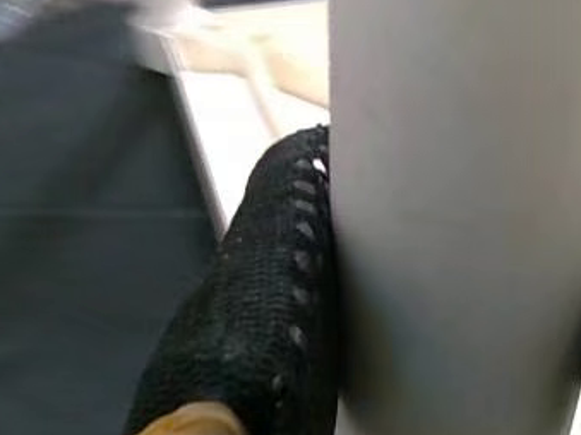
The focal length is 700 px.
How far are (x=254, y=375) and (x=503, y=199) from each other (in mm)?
26

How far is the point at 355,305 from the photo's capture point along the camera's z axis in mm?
75

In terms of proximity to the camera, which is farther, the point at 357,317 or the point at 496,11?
the point at 357,317

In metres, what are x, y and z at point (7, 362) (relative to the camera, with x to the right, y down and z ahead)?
(-0.128, 0.065, 0.350)

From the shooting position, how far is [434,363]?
0.072m

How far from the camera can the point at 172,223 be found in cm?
43.3

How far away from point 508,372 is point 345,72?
3.5 cm

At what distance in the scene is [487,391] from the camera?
2.86 inches

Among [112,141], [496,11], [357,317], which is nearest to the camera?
[496,11]

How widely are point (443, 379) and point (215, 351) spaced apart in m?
0.026

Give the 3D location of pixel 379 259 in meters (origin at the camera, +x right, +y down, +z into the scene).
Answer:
(0.009, 0.004, 0.069)

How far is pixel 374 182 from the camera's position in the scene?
6.6cm

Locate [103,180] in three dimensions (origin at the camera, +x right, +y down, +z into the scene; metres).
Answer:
(-0.118, -0.025, 0.468)

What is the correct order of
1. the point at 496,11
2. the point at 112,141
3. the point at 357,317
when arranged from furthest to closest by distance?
the point at 112,141, the point at 357,317, the point at 496,11

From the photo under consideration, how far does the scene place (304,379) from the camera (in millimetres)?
63

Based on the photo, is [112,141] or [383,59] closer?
[383,59]

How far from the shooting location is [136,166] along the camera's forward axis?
1.576 feet

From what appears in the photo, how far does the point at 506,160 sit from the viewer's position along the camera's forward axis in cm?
5.9

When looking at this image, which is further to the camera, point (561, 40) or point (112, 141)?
point (112, 141)

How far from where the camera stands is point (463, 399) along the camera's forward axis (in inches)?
2.91

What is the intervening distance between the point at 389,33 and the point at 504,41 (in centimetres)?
1.0

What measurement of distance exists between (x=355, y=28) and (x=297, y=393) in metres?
0.032

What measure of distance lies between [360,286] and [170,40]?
52.0cm
